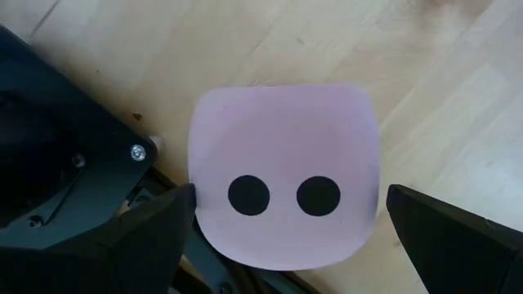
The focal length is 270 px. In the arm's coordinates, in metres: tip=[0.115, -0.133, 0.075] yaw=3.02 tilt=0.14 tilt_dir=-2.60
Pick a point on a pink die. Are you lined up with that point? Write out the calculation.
Pink die: at (284, 173)
Spot straight below the gripper: (287, 194)
Gap right in the image ≈ -0.001 m
Gap up in the image ≈ 0.009 m
Image right, in the arm's axes = (cos(yaw), sin(yaw)) = (cos(3.02), sin(3.02)) = (-0.993, 0.121)
Image up, in the arm's axes = (-sin(yaw), cos(yaw)) = (-0.121, -0.993)
Move = gap right · image right + gap up · image up = -0.001 · (-0.993, 0.121) + 0.009 · (-0.121, -0.993) = (0.000, -0.009) m
Goal = tip + move = (0.115, -0.133) + (0.000, -0.009) = (0.115, -0.142) m
Length of the move = √(0.000² + (-0.009)²) = 0.009 m
Lined up (within 0.02 m)? 0.009 < 0.02, so yes
